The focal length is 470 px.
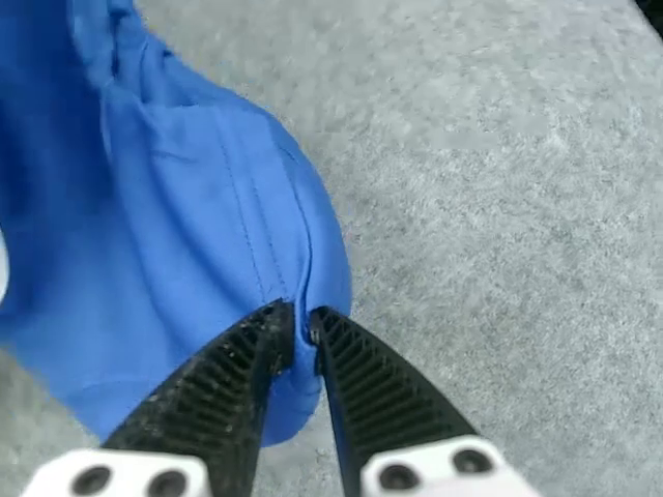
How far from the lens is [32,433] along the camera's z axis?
218 millimetres

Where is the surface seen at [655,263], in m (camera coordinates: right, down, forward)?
(0.204, 0.013, 0.292)

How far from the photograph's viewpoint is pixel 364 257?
25.0 cm

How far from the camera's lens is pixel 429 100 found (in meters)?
0.26

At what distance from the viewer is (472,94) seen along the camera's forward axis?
26.3cm

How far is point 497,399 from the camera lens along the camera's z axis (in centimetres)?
27.1

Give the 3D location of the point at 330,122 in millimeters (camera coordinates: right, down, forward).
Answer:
(3, -62, 245)

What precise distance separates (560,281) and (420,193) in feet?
0.34

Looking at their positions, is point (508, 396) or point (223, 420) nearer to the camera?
point (223, 420)

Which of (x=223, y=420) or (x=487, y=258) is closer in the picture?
(x=223, y=420)

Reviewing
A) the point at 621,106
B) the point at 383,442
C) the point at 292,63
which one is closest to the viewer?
the point at 383,442

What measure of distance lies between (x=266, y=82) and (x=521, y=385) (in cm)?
22.1

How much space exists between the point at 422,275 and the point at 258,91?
0.425ft

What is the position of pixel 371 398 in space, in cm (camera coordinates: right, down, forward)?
(0.9, 3.2, 9.6)

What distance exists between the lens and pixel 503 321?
0.886ft

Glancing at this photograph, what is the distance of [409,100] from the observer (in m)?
0.26

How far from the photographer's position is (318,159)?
0.799 ft

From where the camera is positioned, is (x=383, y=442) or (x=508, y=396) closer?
(x=383, y=442)

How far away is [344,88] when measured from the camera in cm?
24.6

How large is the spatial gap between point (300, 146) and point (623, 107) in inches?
7.87

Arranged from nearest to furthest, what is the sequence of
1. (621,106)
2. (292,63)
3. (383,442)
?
(383,442), (292,63), (621,106)

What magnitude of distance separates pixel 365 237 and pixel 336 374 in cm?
15.0
